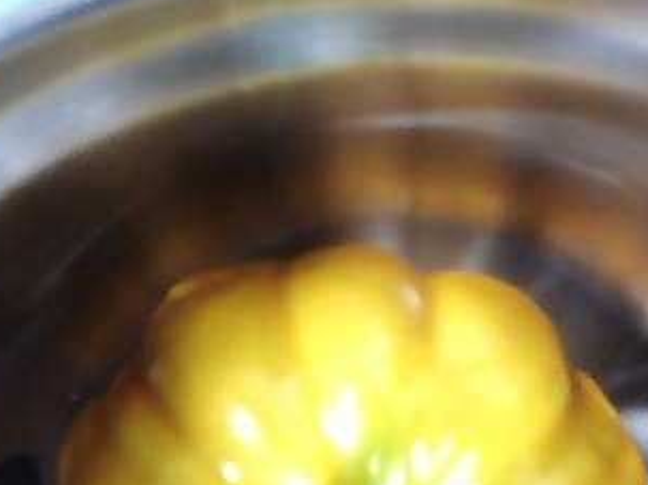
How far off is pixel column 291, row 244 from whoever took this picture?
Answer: 0.130 m
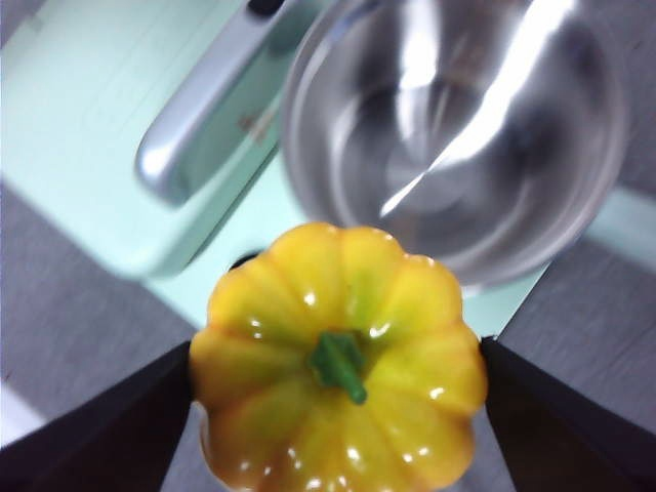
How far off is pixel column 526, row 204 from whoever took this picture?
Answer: 0.247 m
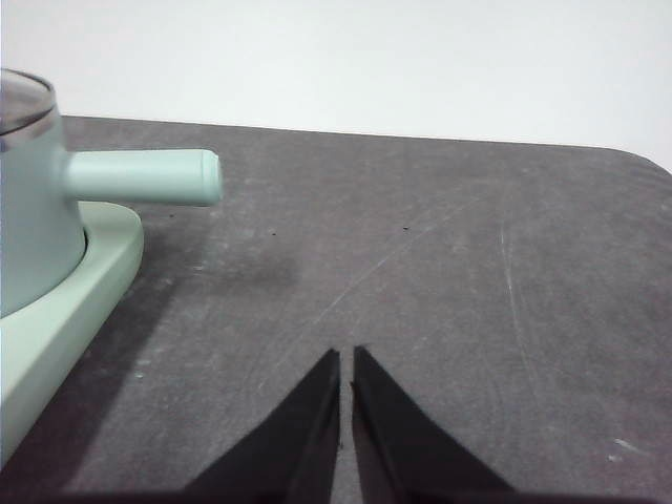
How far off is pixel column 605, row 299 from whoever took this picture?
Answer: 0.377 m
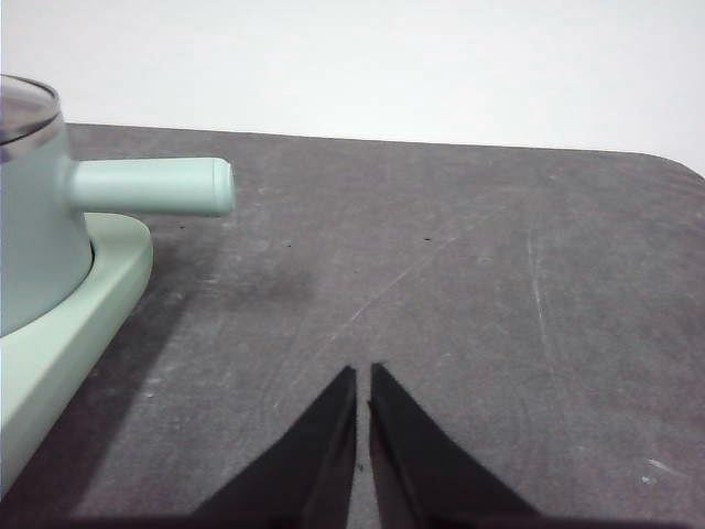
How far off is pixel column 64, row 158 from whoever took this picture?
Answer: 0.251 m
